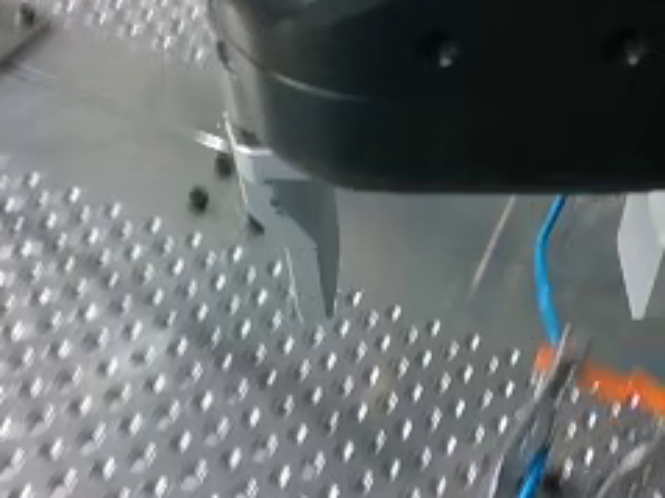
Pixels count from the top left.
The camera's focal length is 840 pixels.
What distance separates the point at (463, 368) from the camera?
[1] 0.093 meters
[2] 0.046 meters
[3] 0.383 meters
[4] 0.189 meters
3
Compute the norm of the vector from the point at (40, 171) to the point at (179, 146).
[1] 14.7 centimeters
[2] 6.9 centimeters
2
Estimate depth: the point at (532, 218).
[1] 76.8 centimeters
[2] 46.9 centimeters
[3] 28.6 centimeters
2
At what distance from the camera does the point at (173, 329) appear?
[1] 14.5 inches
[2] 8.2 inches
1
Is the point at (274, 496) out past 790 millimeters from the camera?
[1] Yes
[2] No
2
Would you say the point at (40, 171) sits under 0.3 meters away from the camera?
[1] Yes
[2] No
2
